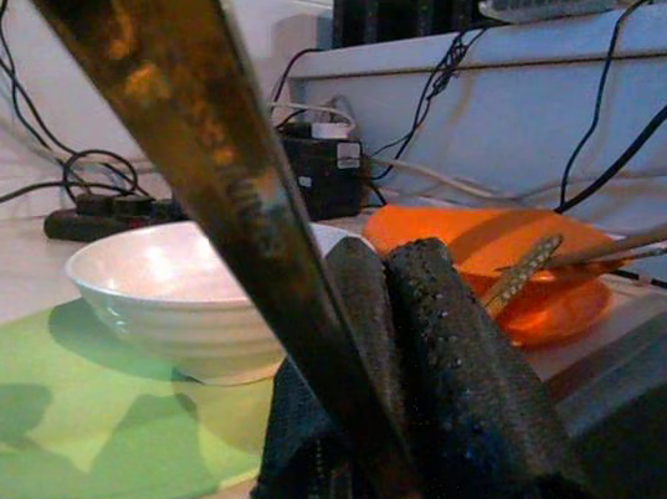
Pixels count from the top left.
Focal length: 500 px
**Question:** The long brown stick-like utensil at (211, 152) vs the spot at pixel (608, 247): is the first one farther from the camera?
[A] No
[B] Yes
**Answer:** A

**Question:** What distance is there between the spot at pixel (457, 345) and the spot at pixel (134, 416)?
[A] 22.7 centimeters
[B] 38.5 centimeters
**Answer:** A

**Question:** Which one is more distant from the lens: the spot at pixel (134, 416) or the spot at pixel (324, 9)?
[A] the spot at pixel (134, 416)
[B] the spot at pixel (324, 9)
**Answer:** B

